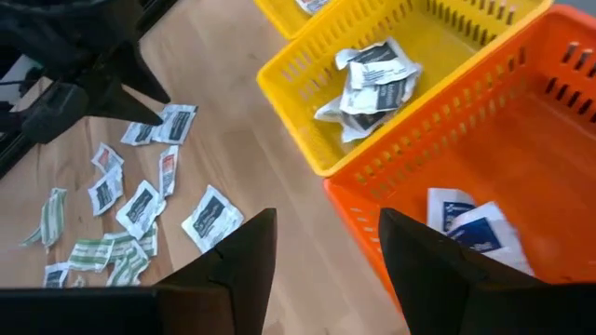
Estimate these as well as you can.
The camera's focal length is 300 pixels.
to get to the yellow tray at (308, 102), which way does the gripper go and how far on each axis The fingertips need to go 0.008 m to the left, 0.016 m up and 0.170 m forward.
fingertips to the orange tray at (521, 159) under 0.07 m? no
